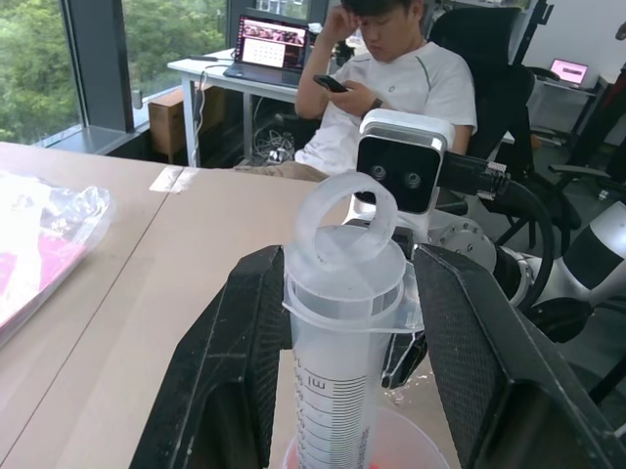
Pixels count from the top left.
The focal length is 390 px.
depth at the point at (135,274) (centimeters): 43.0
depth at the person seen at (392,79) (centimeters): 101.7
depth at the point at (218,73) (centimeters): 136.3
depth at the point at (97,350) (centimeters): 34.3
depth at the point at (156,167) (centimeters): 64.5
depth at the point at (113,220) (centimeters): 50.5
